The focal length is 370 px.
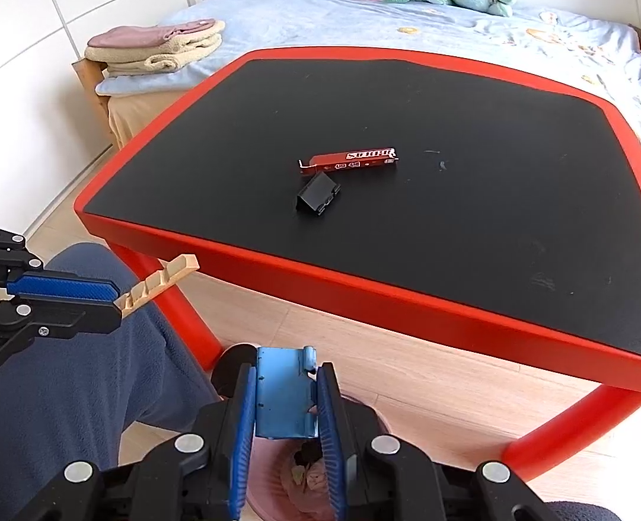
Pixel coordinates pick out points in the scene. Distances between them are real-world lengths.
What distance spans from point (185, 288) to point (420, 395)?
0.615 metres

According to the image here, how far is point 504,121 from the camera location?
393 millimetres

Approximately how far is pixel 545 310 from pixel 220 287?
2.514ft

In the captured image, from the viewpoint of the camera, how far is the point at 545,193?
0.998 feet

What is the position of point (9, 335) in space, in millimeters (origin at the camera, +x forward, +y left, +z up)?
(105, 125, -28)

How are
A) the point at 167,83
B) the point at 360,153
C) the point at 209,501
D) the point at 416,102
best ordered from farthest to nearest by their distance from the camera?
the point at 167,83
the point at 416,102
the point at 360,153
the point at 209,501

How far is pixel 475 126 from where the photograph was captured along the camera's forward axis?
0.386 m

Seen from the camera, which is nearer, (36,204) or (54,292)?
(54,292)

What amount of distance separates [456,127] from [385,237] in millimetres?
203

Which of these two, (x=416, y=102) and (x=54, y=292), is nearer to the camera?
(x=54, y=292)

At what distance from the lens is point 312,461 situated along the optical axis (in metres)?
0.569

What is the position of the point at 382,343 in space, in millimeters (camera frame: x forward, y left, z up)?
(735, -130, -169)

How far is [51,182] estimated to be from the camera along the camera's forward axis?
1.235 m

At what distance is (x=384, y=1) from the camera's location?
3.781 ft

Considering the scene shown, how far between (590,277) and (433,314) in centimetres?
14.5

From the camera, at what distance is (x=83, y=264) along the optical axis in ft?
0.903

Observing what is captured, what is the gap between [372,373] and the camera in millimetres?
696
